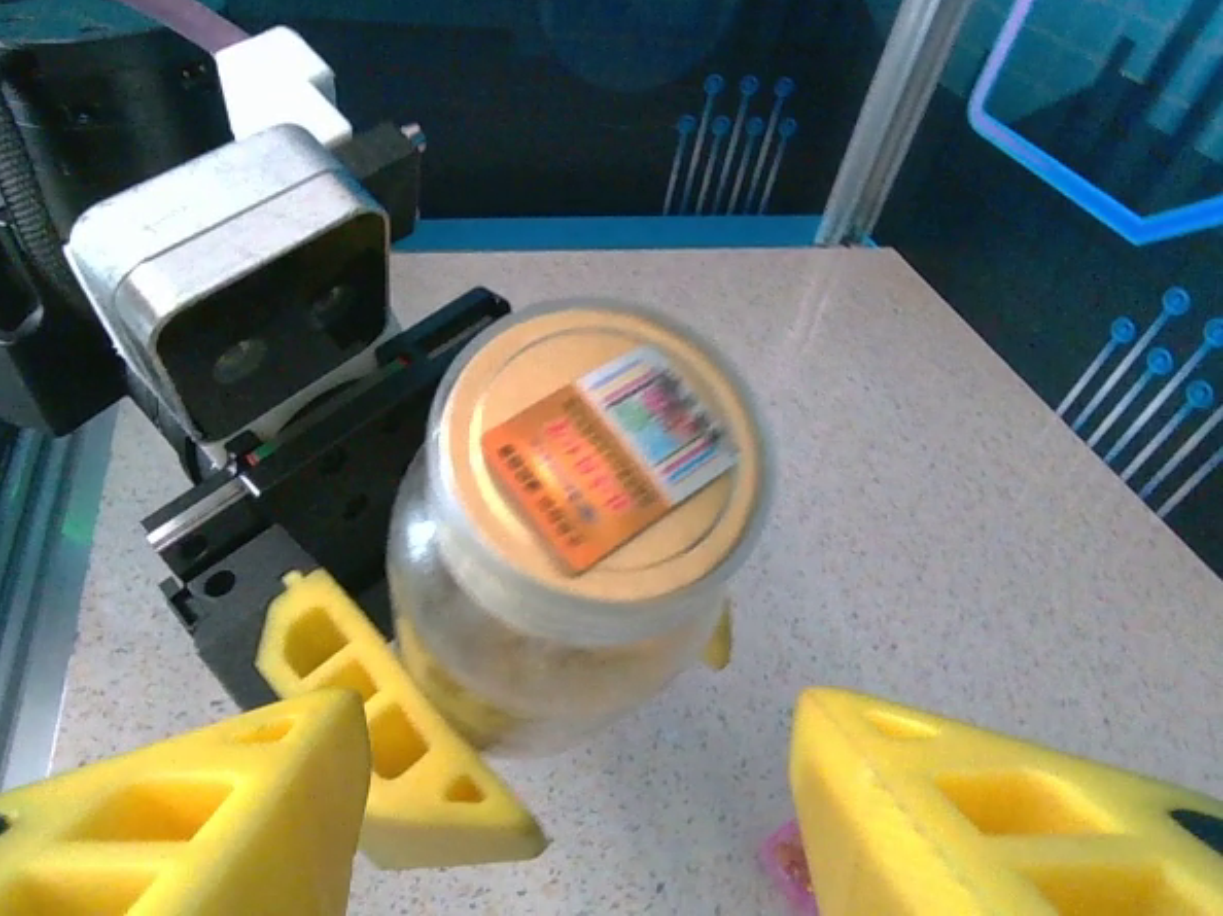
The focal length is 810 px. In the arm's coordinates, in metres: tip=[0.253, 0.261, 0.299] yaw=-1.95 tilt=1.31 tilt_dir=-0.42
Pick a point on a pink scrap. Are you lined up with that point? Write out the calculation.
Pink scrap: at (787, 865)
Going straight down, the gripper lands at: (579, 729)
Error right in the image: about 0.139 m
Error up in the image: about 0.092 m (as if seen from straight overhead; perspective puts the point's pixel below the landing spot)
Image right, in the arm's axes = (cos(yaw), sin(yaw)) = (cos(-1.95), sin(-1.95)) = (-0.370, -0.929)
Image up, in the arm's axes = (-sin(yaw), cos(yaw)) = (0.929, -0.370)
Move = error right * image right + error up * image up = 0.139 * (-0.370, -0.929) + 0.092 * (0.929, -0.370) = (0.034, -0.163) m
Goal = tip + move = (0.253, 0.261) + (0.034, -0.163) = (0.287, 0.098) m
Length of the move = sqrt(0.034^2 + (-0.163)^2) = 0.167 m
Lined up (within 0.02 m)? 0.167 >= 0.02, so no
